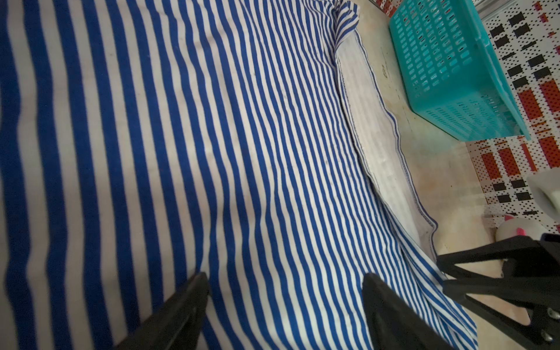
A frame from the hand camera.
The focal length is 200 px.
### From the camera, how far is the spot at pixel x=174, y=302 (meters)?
0.073

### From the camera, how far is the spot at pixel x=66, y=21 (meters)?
0.090

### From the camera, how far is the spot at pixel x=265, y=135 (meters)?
0.142

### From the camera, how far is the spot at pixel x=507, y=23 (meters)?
0.500

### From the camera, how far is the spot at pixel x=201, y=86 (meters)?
0.124

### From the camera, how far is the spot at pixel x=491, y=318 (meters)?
0.174

